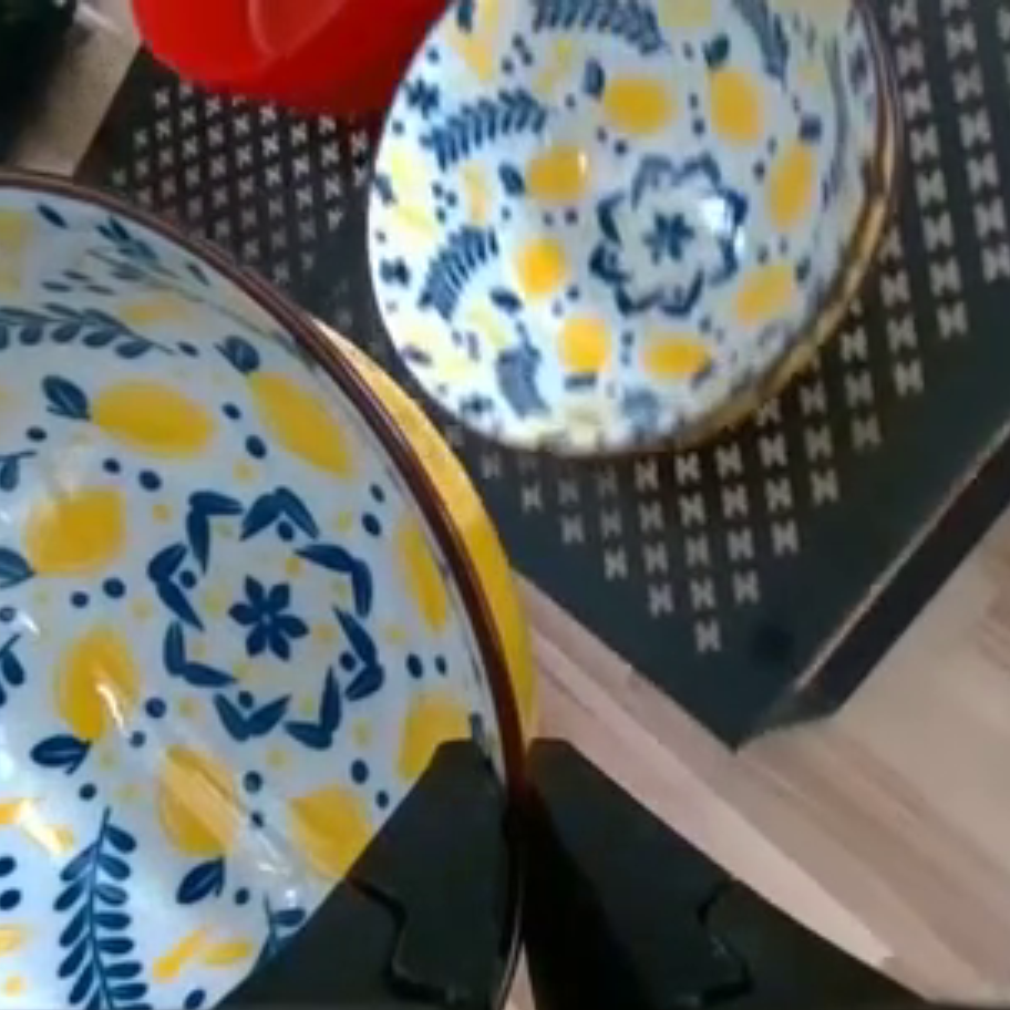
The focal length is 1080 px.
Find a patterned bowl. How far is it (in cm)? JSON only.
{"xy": [632, 184], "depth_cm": 26.0}
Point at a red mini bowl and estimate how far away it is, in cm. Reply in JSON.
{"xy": [307, 54], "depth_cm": 30.1}
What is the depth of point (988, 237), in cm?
25.5
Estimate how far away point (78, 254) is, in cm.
12.4
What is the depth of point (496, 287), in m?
0.270
